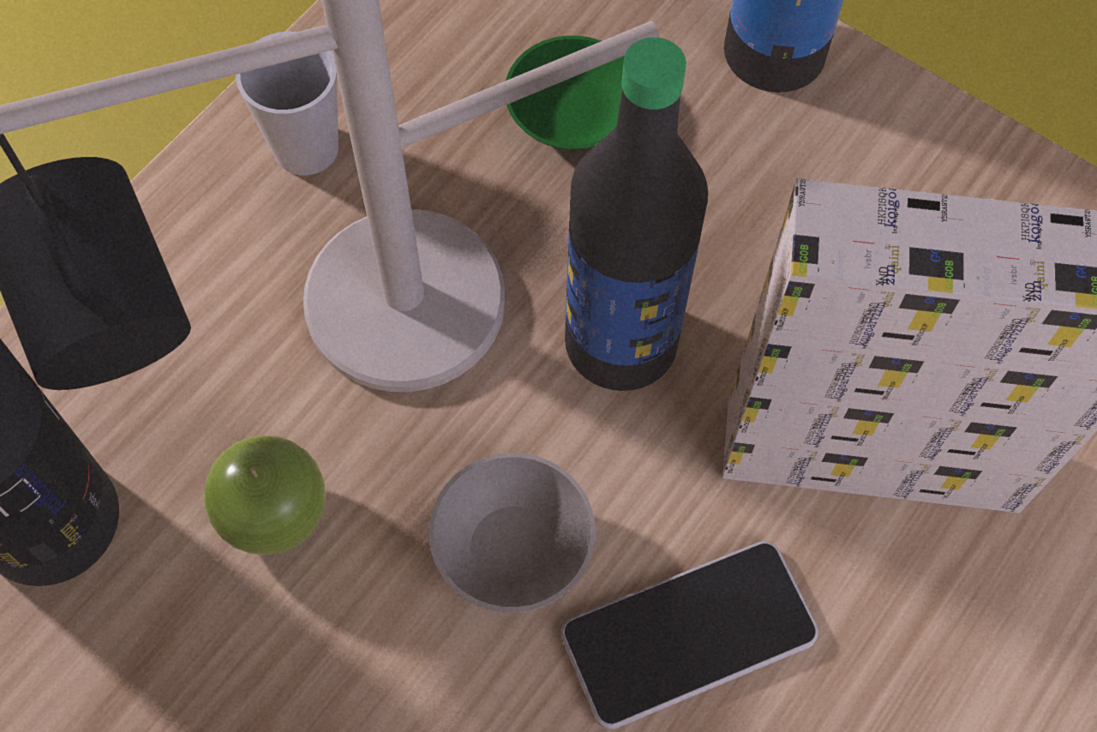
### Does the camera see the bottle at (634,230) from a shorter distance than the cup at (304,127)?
yep

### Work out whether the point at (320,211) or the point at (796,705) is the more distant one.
The farther one is the point at (320,211).

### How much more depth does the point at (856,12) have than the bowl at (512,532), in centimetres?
The point at (856,12) sits 100.4cm further back.

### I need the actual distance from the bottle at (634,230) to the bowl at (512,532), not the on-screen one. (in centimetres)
About 23.1cm apart.

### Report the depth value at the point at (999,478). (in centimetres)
It's about 85.4cm away.

